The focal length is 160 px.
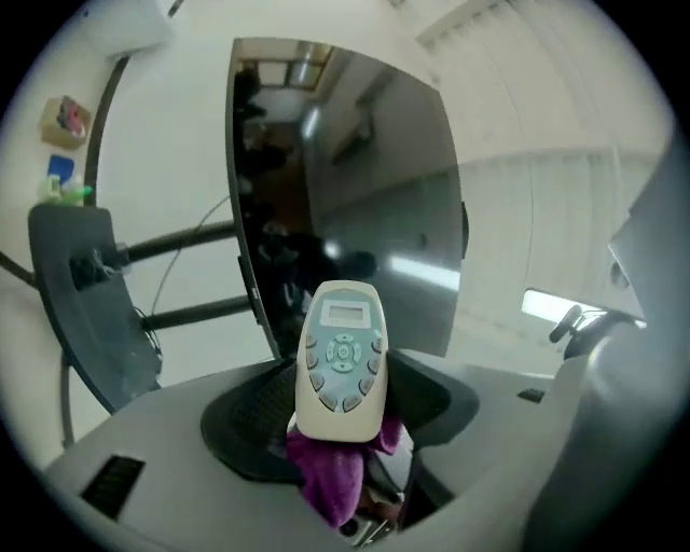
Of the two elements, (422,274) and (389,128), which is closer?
(389,128)

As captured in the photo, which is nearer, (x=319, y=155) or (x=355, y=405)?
(x=355, y=405)

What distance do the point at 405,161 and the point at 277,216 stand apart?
14.02 inches

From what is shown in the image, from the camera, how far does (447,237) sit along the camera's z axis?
1.680 feet

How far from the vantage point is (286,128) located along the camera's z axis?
237mm

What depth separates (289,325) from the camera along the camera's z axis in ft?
1.058

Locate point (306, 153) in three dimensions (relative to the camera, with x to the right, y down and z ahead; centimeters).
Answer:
(-7.1, -23.1, 26.6)

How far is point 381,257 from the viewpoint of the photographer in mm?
391

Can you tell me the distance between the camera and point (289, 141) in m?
0.247

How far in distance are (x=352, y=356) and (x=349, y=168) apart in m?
0.350

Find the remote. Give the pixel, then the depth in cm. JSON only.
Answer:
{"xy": [341, 362], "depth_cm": 8.2}

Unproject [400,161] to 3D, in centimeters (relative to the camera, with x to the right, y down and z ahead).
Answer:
(14.6, -29.1, 35.8)

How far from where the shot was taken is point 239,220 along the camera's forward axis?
244 millimetres

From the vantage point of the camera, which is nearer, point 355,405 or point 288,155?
point 355,405

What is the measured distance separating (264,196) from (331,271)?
0.193 m

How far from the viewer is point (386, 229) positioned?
381 millimetres

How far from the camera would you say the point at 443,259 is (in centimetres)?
52.2

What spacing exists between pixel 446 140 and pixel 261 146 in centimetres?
60.1
